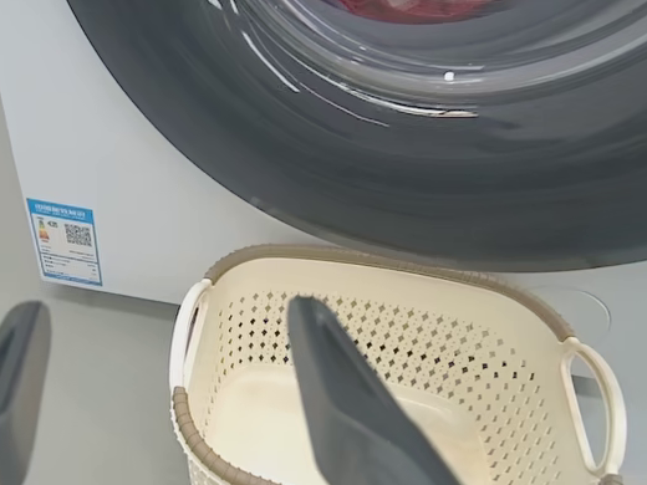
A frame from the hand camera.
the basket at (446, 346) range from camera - 56.1 centimeters
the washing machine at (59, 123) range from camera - 45.4 centimeters
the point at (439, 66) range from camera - 43.2 centimeters
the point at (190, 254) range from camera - 54.0 centimeters
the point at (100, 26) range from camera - 37.3 centimeters
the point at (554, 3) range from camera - 41.7 centimeters
